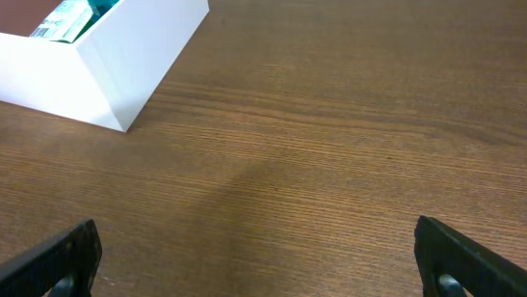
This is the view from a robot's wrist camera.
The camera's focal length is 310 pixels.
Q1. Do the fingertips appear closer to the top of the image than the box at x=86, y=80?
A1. No.

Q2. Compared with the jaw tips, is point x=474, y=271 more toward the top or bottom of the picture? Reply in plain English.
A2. Point x=474, y=271 is closer to the bottom edge than the jaw tips.

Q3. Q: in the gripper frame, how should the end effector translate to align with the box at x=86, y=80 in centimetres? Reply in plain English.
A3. The offset is 12 centimetres to the left and 0 centimetres up.

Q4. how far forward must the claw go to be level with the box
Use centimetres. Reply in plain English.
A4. 15 centimetres along the approach axis.

